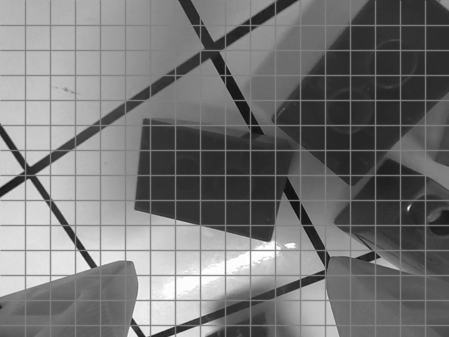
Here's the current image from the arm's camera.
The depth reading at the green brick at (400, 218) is 7.9 cm.
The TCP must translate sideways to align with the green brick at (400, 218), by 4.9 cm right.
